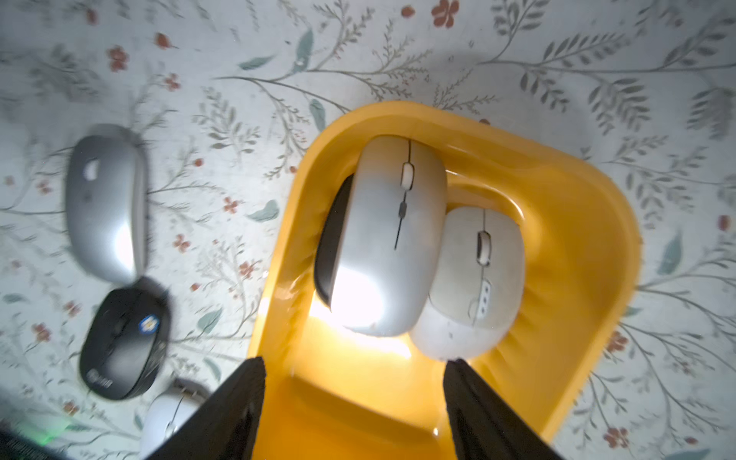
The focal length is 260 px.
the silver oval mouse at (386, 239) L-R distance from jaws:
15 millimetres right.
